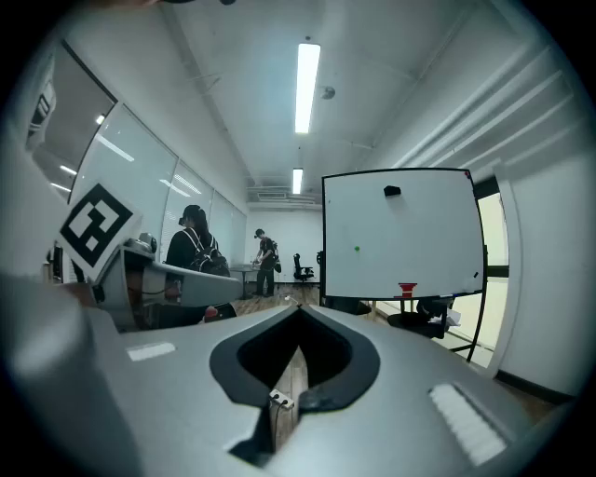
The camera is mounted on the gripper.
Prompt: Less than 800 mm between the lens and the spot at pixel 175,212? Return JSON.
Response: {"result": false}

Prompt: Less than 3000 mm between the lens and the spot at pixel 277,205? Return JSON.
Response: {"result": false}

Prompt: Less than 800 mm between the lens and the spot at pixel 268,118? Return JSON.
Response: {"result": false}

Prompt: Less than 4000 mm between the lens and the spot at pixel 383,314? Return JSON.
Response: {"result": true}

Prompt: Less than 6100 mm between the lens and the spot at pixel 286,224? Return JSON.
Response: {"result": true}

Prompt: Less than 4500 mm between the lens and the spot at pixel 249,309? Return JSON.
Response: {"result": true}

